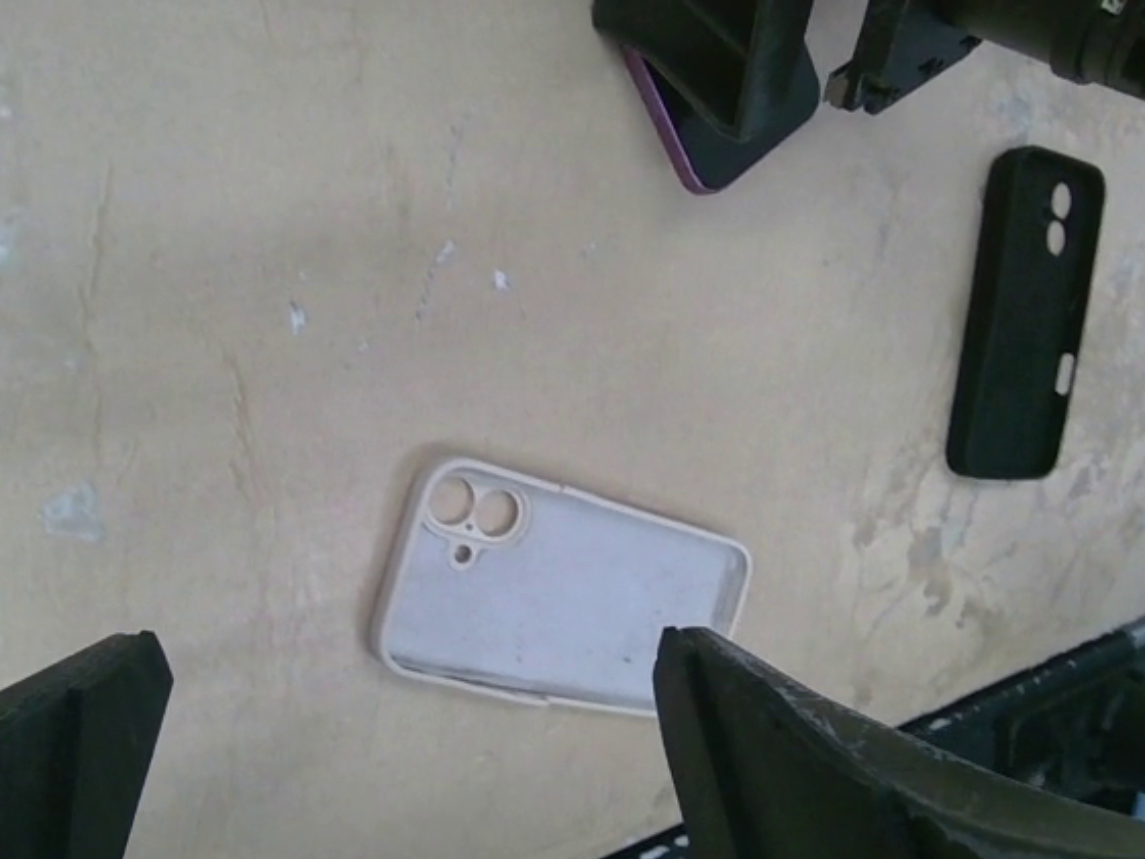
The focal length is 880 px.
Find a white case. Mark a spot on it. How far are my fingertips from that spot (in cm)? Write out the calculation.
Where the fingertips would meet: at (411, 647), depth ≈ 14.8 cm
White case: at (531, 623), depth ≈ 31.9 cm
Forward = object depth - fingertip depth = 31.9 - 14.8 = 17.1 cm
Right of the fingertips ≈ 3.4 cm
Down from the fingertips ≈ 2.0 cm
Distance = √(forward² + right² + down²) = √(17.1² + 3.4² + 2.0²) = 17.5 cm
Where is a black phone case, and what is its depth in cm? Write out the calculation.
Position in the image: (1031, 284)
Opposite edges: (999, 479), (1052, 153)
Size in pixels = √((1052 - 999)² + (479 - 153)²) = 330 px
True size ≈ 15.3 cm
Depth = focal length · true size / size in pixels = 880 · 15.3 / 330 = 40.8 cm
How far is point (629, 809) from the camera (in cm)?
35.7
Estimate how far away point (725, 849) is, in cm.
11.6
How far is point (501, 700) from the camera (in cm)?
31.9
